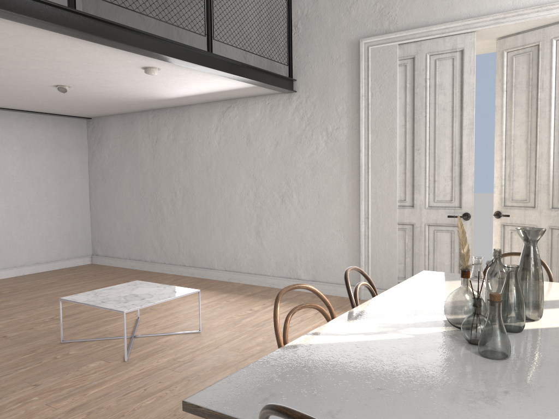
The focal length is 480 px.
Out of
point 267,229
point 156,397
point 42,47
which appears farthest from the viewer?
point 267,229

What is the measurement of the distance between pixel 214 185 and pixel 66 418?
13.8ft

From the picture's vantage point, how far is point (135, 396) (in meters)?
3.12

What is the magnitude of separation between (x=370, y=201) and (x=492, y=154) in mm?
41663

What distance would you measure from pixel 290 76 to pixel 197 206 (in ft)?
7.56

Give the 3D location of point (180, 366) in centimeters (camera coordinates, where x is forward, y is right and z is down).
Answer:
(362, -74, 114)

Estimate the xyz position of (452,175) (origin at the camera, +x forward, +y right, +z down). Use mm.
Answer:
(4981, 1783, -388)

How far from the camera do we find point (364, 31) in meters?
5.37

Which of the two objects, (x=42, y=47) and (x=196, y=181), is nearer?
(x=42, y=47)

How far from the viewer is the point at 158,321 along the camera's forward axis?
15.8 ft

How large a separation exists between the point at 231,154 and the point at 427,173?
8.65ft

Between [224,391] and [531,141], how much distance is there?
4.49 m

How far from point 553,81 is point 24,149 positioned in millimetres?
6999

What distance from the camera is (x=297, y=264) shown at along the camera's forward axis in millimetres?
6048

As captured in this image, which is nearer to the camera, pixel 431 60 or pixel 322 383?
pixel 322 383

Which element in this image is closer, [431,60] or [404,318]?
[404,318]

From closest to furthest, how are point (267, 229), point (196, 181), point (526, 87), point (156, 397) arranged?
point (156, 397)
point (526, 87)
point (267, 229)
point (196, 181)

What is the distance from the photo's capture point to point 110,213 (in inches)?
315

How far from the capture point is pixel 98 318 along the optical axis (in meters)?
4.92

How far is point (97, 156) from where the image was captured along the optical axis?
8070 millimetres

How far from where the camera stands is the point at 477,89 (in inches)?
1650

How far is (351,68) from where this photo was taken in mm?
5481

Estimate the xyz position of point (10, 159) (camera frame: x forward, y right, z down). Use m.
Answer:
(7.14, -3.97, -0.80)
